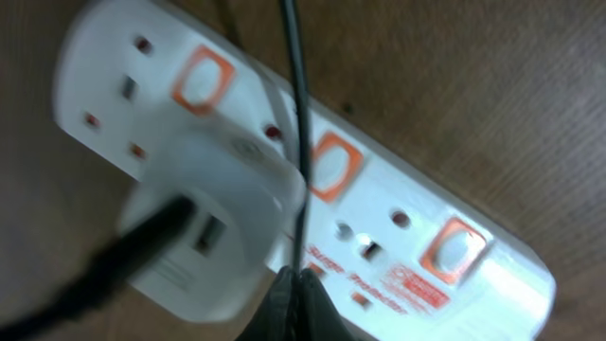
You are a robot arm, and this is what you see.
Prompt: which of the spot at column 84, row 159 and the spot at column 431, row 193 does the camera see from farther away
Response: The spot at column 84, row 159

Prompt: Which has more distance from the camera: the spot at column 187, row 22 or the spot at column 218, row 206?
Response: The spot at column 187, row 22

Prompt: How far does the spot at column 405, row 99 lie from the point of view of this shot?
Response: 4.7 inches

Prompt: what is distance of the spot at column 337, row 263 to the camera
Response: 4.8 inches

